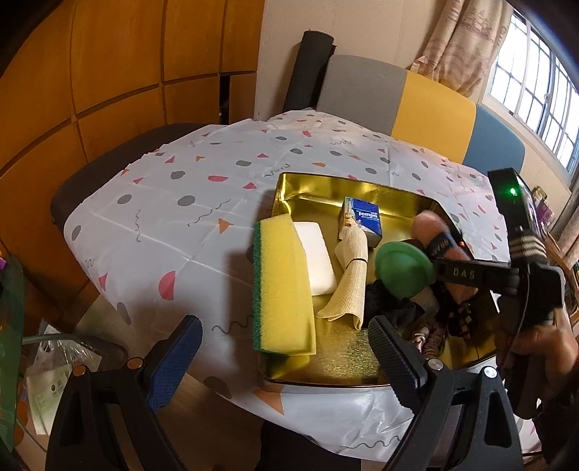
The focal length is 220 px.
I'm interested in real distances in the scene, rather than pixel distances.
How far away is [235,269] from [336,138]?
1.696 feet

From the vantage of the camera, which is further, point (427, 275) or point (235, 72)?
point (235, 72)

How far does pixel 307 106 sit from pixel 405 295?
112.1 cm

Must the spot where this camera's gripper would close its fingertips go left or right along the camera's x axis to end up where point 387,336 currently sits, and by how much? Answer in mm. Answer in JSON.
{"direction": "right", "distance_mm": 46}

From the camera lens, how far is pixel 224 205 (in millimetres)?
323

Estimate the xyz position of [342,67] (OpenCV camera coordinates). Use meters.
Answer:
(0.277, -0.885, 0.759)

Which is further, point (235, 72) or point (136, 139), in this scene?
point (235, 72)

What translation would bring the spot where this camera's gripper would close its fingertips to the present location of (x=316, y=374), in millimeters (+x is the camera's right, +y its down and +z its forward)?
(29, 74, 48)

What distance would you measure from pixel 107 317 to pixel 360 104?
4.758 feet

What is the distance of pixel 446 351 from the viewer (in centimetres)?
18.7

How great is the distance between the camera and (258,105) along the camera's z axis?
127.7 cm

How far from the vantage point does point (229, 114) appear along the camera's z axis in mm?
1050

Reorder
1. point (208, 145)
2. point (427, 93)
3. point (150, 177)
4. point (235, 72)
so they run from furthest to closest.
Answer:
1. point (235, 72)
2. point (427, 93)
3. point (208, 145)
4. point (150, 177)

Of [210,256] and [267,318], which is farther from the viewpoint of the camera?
[210,256]

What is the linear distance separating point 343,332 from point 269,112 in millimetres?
1510

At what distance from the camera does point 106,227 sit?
272 millimetres

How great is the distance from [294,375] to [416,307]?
131mm

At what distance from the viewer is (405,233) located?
1.061 ft

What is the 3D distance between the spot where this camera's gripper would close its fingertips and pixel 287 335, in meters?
0.016

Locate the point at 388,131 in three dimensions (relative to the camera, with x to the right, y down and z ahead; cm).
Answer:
(48.1, -56.1, 83.4)

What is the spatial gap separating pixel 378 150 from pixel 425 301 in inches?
20.82

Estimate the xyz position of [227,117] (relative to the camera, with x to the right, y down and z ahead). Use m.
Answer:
(-0.320, -0.768, 1.059)

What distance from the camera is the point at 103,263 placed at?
0.768 feet

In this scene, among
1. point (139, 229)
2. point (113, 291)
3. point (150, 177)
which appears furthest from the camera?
point (150, 177)

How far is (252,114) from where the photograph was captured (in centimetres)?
129.5

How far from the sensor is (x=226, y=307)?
214 mm

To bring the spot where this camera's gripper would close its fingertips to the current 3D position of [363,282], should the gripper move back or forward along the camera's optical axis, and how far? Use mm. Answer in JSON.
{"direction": "forward", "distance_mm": 70}
